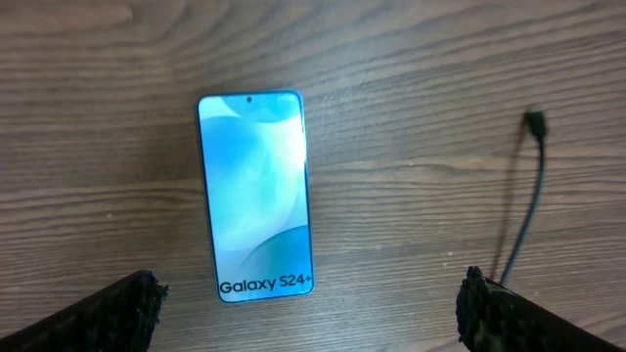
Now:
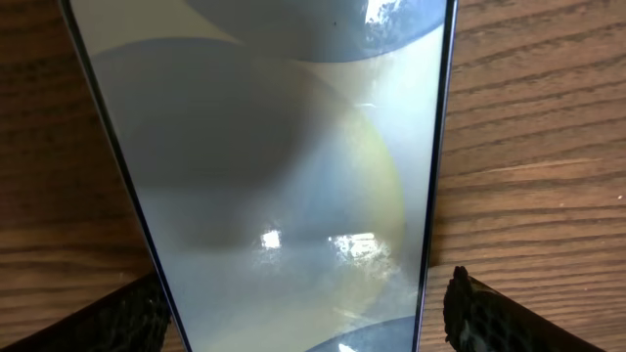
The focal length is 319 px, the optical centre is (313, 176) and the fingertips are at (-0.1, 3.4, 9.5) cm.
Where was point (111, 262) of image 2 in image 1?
[191, 197]
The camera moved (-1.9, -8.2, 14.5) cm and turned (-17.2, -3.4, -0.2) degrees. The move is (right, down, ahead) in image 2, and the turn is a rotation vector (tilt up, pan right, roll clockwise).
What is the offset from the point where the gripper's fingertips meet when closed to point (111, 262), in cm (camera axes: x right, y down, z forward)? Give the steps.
In image 1: (191, 197)
Lens distortion: small
Corrected for the turn = (191, 197) rotated by (17.2, 3.4, 0.2) degrees = (210, 100)
Parallax in y = 100 - 262 = -162 px
Pixels from centre = 100 - 176 = -76 px
Depth = (focal length * move down - pixels from centre * move ahead) / parallax = (319 * (-8.2) - (-76) * 14.5) / (-162) = (-2615.8 - (-1102)) / (-162) = -1513.8 / (-162) = 9.3 cm
Right of the camera = (x - centre x) * depth / focal length = (111 - 313) * 9.3 / 319 = -5.9 cm
Down from the camera = (y - centre y) * depth / focal length = (262 - 176) * 9.3 / 319 = 2.5 cm
From the fingertips = (right, down, depth) - fingertips = (-5.9, 2.5, 9.3) - (-0.1, 3.4, 9.5) = (-5.8, -0.9, -0.2) cm
Between the fingers? no
